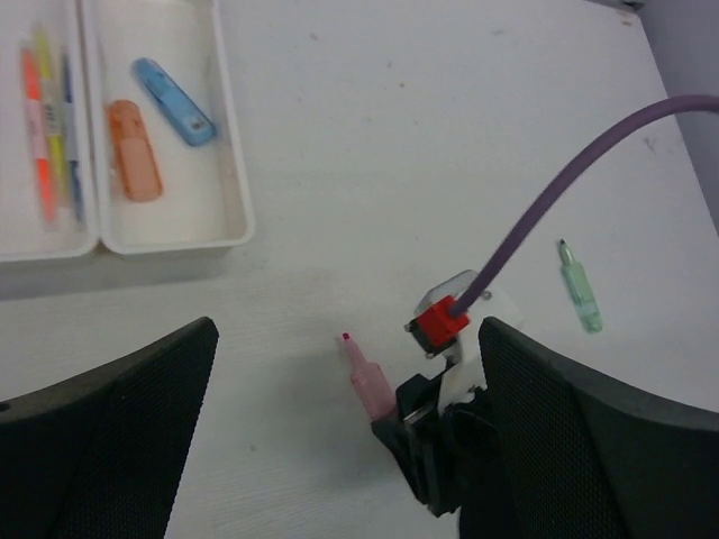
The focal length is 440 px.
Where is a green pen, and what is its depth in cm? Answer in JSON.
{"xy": [573, 270], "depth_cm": 51.6}
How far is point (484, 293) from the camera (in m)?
0.253
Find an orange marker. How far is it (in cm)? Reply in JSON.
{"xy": [34, 98], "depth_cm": 32.7}
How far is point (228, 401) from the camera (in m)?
0.337
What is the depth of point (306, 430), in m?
0.355
